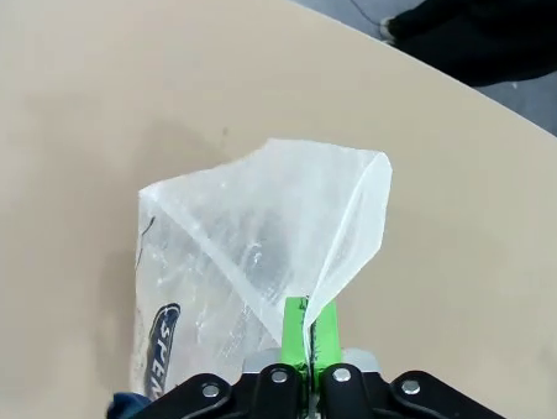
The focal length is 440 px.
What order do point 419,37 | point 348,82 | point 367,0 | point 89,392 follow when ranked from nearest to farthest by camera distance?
point 89,392 → point 348,82 → point 419,37 → point 367,0

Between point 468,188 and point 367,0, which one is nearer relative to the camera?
point 468,188

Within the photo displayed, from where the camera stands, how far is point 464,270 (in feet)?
1.830

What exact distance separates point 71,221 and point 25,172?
7.3 centimetres

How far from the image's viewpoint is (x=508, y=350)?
0.583 m

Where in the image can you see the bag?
(258, 246)

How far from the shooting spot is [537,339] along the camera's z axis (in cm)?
60.2

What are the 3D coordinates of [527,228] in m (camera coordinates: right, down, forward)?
(0.370, 0.028, 0.591)

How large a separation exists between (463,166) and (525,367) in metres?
0.341

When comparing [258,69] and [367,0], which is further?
[367,0]

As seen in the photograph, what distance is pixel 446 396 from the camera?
94 mm

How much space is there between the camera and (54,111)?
16.73 inches

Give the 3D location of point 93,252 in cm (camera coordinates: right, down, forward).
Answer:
(-19.3, 4.4, 43.6)

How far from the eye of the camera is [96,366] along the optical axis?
43.2 cm

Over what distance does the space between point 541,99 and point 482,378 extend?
71.56 inches

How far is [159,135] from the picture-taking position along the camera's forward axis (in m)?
0.456

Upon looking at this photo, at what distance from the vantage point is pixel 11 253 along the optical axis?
16.19 inches

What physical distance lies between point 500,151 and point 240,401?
0.588 metres
